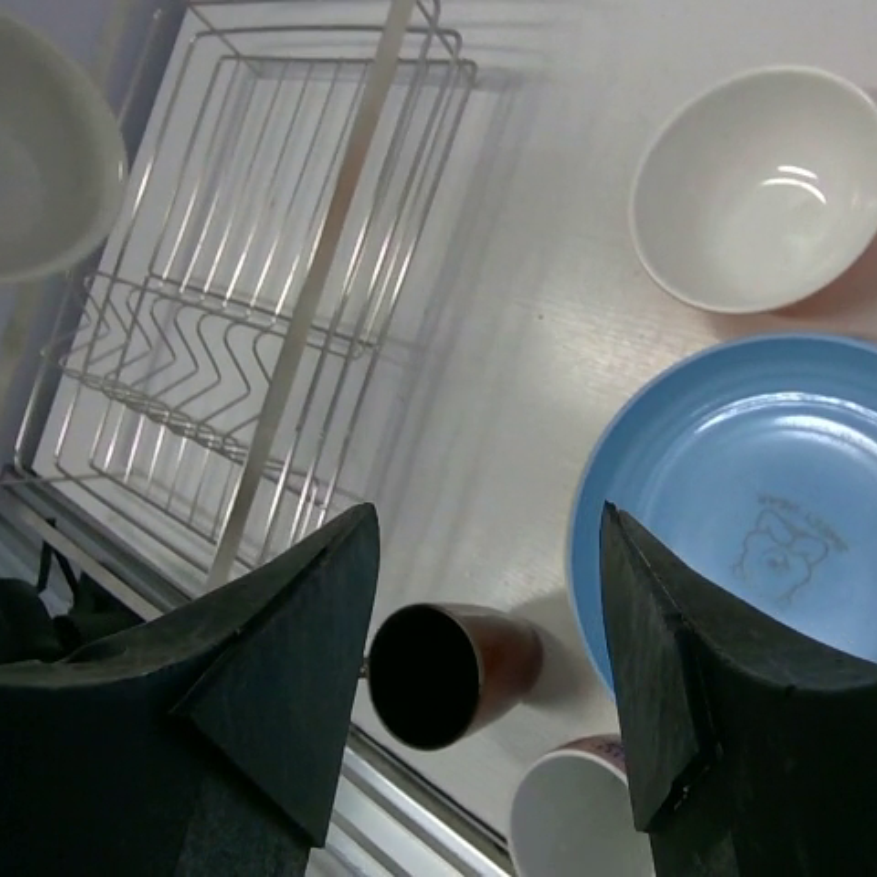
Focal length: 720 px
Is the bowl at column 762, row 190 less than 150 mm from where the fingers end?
No.
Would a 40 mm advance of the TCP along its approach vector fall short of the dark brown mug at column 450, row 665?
Yes.
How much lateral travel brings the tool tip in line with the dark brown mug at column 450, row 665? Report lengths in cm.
2.7 cm left.
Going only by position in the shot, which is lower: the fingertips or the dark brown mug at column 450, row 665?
The dark brown mug at column 450, row 665.
